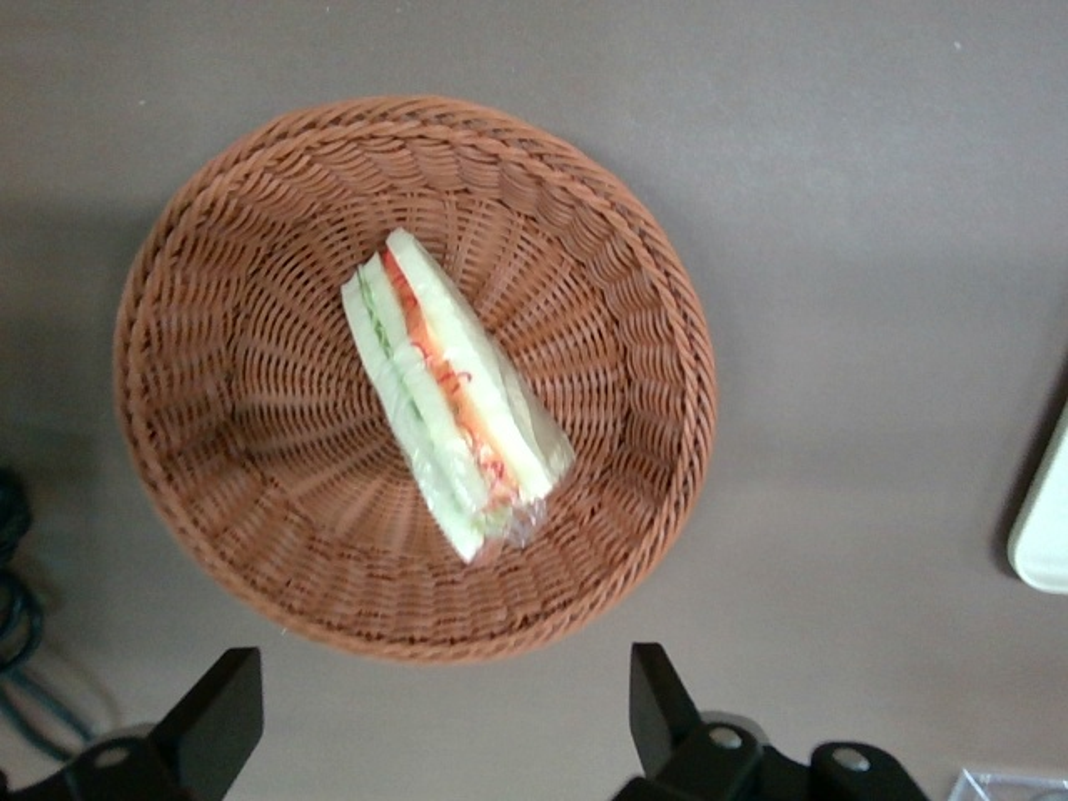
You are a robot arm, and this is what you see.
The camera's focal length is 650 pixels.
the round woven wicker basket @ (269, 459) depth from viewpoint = 36.7 cm
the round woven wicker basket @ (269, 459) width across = 28.4 cm
